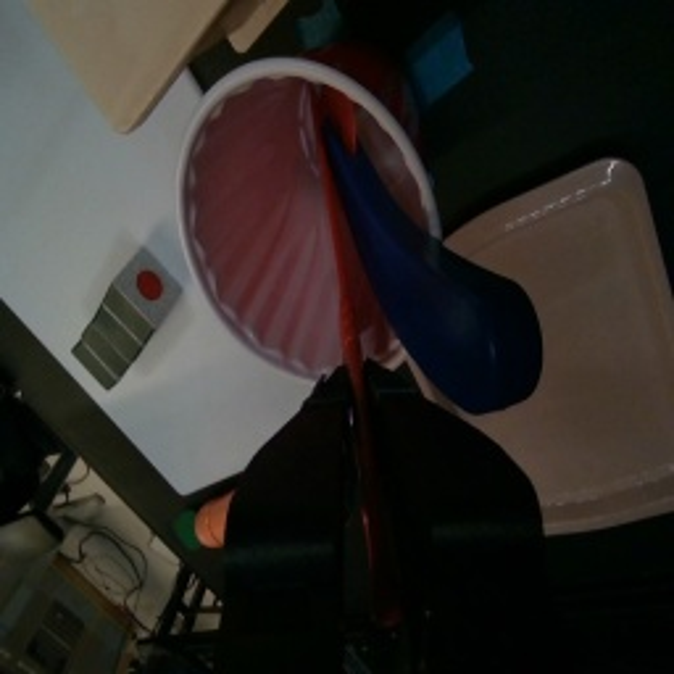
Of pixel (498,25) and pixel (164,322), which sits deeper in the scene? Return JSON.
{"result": "pixel (164,322)"}
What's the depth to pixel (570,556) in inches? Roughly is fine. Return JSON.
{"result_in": 15}
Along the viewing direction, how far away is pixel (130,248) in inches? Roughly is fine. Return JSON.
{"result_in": 12}
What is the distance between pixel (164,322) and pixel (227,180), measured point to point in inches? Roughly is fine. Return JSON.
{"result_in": 8}
